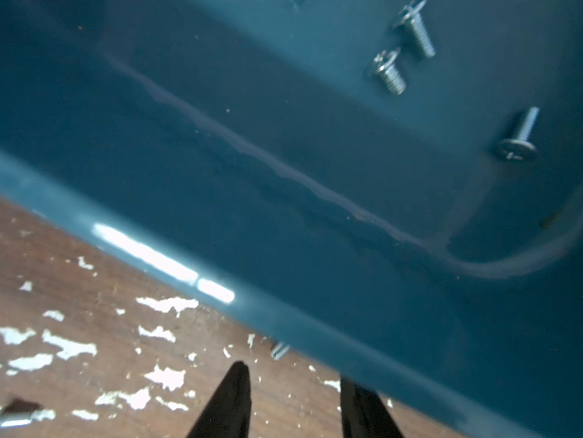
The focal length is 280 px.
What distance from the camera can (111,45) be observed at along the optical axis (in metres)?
0.09

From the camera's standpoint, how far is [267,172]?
9.7 cm

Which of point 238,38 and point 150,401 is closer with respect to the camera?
point 238,38

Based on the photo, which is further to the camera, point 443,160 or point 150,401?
point 150,401

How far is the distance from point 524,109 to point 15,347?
21.2 centimetres

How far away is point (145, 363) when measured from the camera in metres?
0.12

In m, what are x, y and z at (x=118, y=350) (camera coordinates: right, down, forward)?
(-0.072, 0.051, 0.116)

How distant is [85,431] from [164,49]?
15.0cm

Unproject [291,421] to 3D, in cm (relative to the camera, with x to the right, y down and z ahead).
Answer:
(0.0, 8.2, 12.2)

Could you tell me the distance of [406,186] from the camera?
0.10m

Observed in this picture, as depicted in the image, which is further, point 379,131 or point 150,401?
point 150,401

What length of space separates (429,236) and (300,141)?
5.8cm

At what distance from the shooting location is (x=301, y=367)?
0.385 ft

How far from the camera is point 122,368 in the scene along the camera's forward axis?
11.8cm

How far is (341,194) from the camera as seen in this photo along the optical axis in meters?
0.10

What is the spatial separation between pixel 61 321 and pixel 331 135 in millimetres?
127

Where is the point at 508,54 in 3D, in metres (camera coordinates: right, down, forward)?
(0.072, -0.051, 0.093)

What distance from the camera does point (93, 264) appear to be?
0.359 feet

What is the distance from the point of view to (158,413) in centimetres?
12.2

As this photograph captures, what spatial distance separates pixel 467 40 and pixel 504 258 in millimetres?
73
